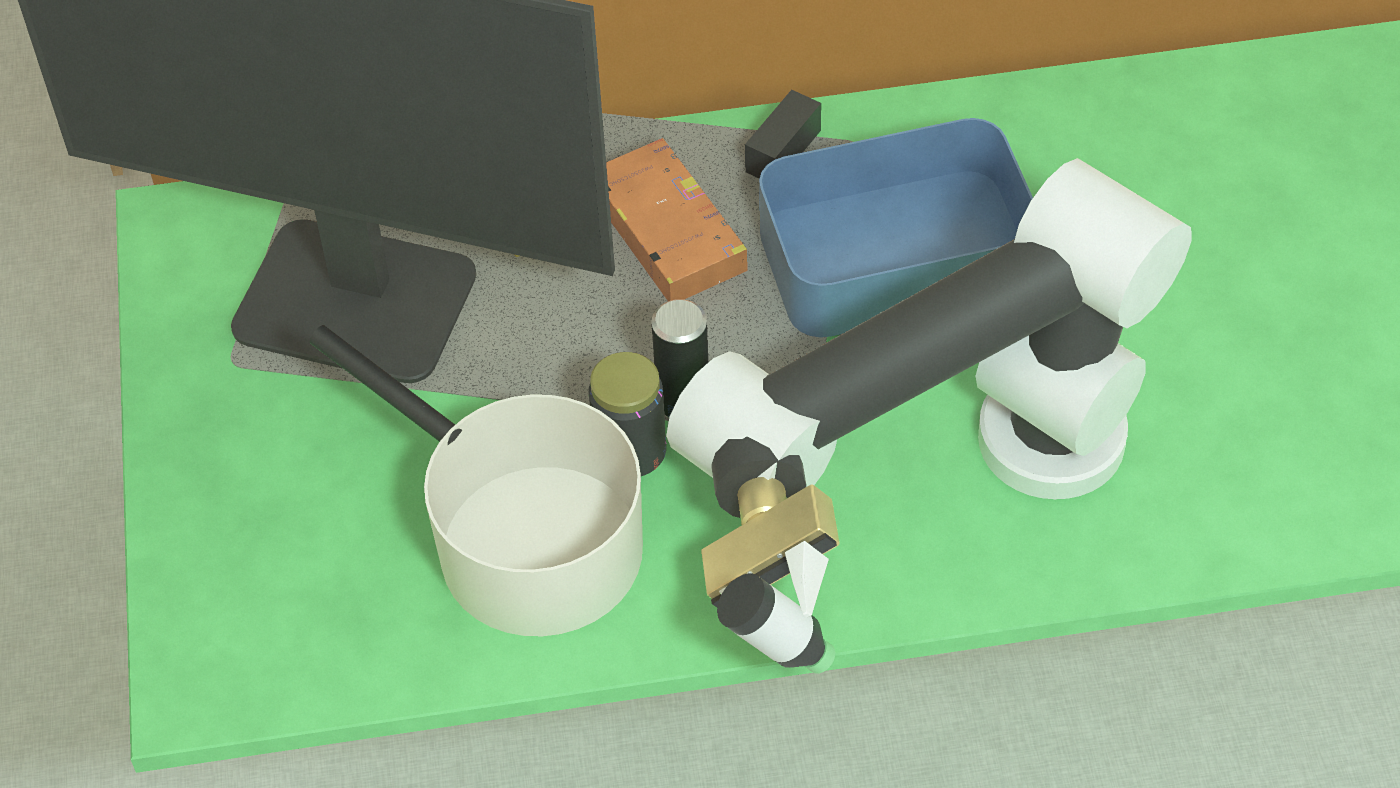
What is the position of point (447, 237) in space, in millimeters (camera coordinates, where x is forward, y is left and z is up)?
(2543, 246, 153)

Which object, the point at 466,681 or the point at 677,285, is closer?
the point at 466,681

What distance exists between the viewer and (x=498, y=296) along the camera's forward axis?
105.72 inches

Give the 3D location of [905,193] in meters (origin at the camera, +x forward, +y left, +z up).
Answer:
(2.751, -0.217, 0.211)

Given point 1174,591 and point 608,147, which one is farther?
point 608,147

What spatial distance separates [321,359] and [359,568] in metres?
0.252

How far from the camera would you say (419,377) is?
2.615 meters

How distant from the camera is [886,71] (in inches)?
127.64

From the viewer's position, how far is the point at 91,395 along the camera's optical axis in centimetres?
359.0

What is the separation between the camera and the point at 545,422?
2495 millimetres

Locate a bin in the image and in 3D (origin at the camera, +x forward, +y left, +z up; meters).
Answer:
(885,218), at (2.731, -0.194, 0.184)

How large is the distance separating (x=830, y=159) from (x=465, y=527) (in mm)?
550

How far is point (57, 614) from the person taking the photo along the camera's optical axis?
3.378m

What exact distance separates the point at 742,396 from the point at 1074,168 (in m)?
0.365

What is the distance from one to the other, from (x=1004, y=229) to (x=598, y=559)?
626 millimetres

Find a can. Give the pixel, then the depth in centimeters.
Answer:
[678, 346], 248.3 centimeters

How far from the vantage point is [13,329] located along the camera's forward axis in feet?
12.019

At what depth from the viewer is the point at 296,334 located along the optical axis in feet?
8.693

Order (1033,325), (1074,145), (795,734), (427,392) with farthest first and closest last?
(795,734)
(1074,145)
(427,392)
(1033,325)
